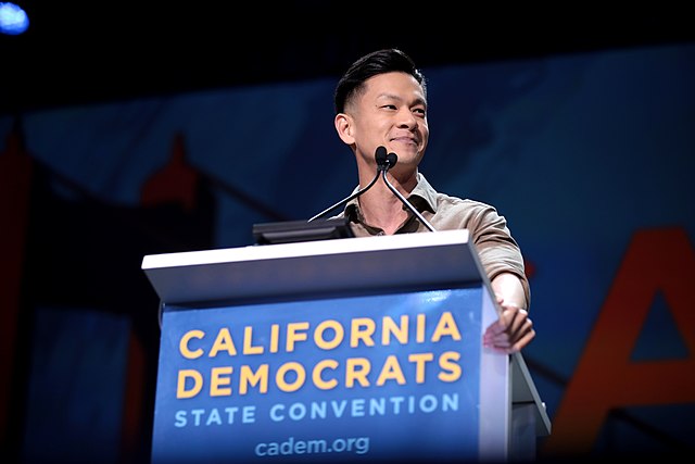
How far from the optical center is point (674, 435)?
712 centimetres

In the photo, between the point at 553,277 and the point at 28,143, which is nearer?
the point at 553,277

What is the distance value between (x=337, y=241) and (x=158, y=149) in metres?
5.58

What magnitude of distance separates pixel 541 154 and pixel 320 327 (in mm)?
4577

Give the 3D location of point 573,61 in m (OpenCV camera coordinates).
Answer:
(0.78, -0.59, 8.09)

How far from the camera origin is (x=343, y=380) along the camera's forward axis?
132 inches

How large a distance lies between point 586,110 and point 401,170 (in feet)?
9.15

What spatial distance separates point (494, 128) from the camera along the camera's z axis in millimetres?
8125

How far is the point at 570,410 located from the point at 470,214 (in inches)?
103

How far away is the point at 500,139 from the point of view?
8070 millimetres

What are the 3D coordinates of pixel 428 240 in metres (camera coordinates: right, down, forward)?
(0.11, 0.01, 3.29)

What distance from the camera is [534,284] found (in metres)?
7.68

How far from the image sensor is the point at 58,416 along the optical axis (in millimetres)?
8500

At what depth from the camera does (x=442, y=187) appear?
8.09 m

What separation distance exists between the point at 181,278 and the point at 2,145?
587 centimetres

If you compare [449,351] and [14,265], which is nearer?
[449,351]

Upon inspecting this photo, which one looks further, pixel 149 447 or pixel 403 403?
pixel 149 447

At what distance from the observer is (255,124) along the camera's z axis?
881 cm

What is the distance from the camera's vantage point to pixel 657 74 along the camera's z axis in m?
7.88

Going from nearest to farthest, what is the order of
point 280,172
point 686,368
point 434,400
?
point 434,400 < point 686,368 < point 280,172

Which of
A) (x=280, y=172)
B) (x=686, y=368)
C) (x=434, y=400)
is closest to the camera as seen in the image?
(x=434, y=400)

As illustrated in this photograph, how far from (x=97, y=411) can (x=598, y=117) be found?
81.9 inches

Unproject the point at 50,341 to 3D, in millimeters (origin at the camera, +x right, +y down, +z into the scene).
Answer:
(-1111, 410, 8750)
